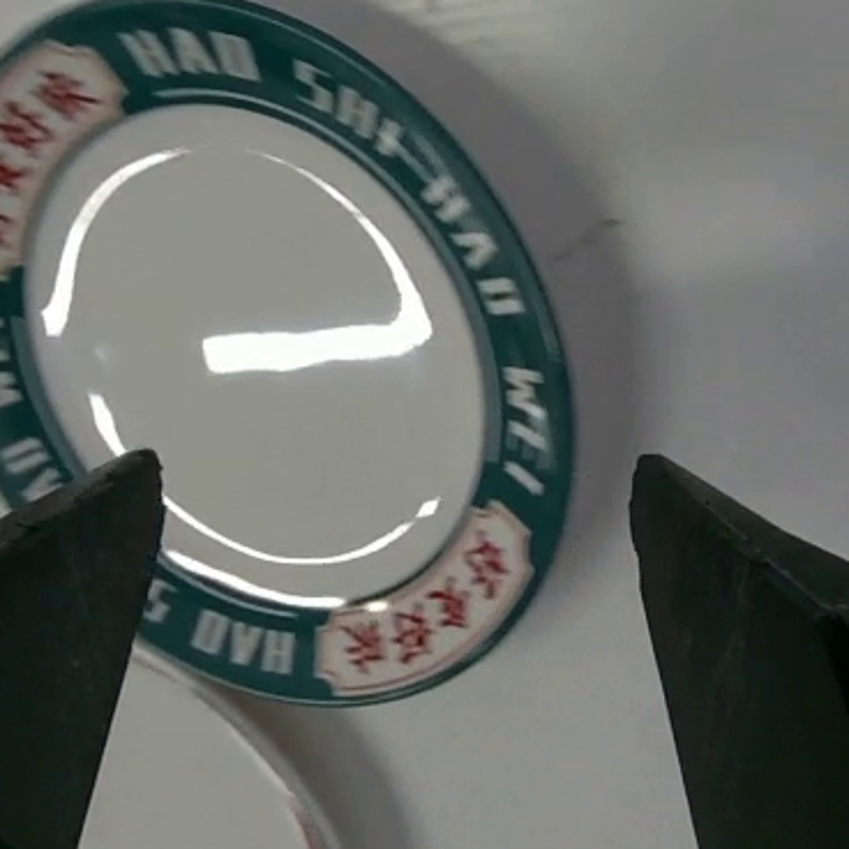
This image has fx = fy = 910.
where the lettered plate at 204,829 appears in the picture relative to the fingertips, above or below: below
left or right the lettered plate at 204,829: left
